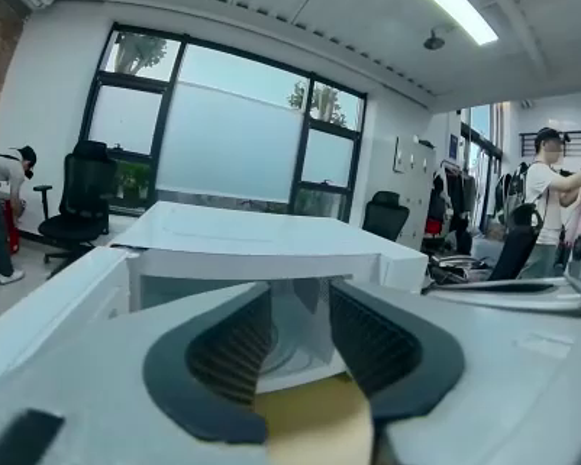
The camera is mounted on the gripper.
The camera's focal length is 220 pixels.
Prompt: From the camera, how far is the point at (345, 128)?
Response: The point at (345, 128) sits about 2.678 m away.

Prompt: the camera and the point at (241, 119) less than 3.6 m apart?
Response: yes

